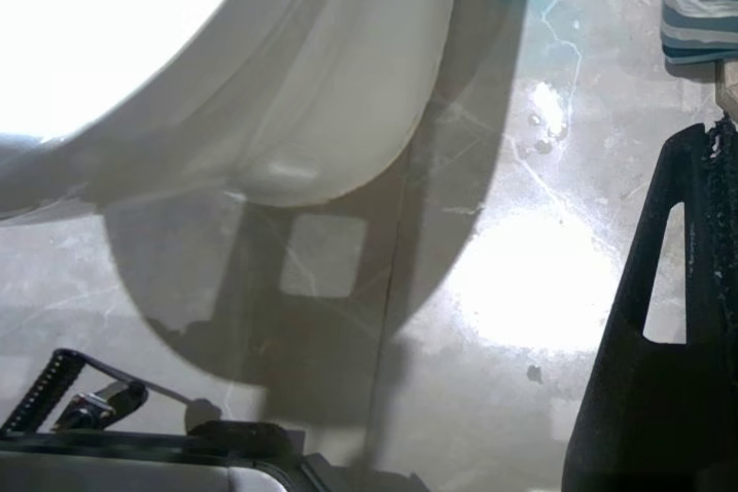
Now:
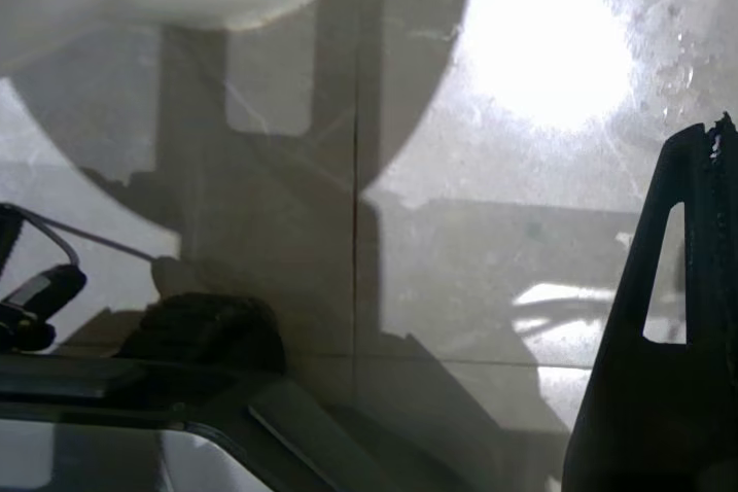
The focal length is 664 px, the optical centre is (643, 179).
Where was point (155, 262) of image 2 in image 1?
[191, 405]
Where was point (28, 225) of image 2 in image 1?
[89, 368]
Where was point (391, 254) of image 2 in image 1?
[405, 395]
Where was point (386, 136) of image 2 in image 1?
[414, 291]
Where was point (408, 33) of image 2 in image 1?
[441, 210]
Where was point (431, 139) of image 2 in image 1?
[451, 294]
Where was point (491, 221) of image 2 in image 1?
[496, 364]
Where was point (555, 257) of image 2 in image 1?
[551, 397]
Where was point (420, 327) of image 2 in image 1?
[424, 467]
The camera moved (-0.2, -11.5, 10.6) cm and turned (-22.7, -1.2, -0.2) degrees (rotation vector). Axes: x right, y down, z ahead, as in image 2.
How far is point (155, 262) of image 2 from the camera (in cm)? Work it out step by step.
In image 1: (191, 405)
Lens distortion: small
With the camera's turn undone = (191, 405) rotated by (22.7, 1.2, 0.2) degrees = (233, 131)
Disparity in y = 131 - 262 = -131 px
Pixels from centre = 131 - 179 = -48 px
Depth = (focal length * move down - pixels from centre * move ahead) / disparity = (664 * (-11.5) - (-48) * 10.6) / (-131) = (-7636 - (-508.8)) / (-131) = -7127.2 / (-131) = 54.4 cm
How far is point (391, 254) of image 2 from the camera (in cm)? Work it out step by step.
In image 1: (405, 395)
Lens distortion: small
With the camera's turn undone = (405, 395) rotated by (22.7, 1.2, 0.2) degrees = (431, 123)
Disparity in y = 123 - 254 = -131 px
Pixels from centre = 123 - 179 = -56 px
Depth = (focal length * move down - pixels from centre * move ahead) / disparity = (664 * (-11.5) - (-56) * 10.6) / (-131) = (-7636 - (-593.6)) / (-131) = -7042.4 / (-131) = 53.8 cm
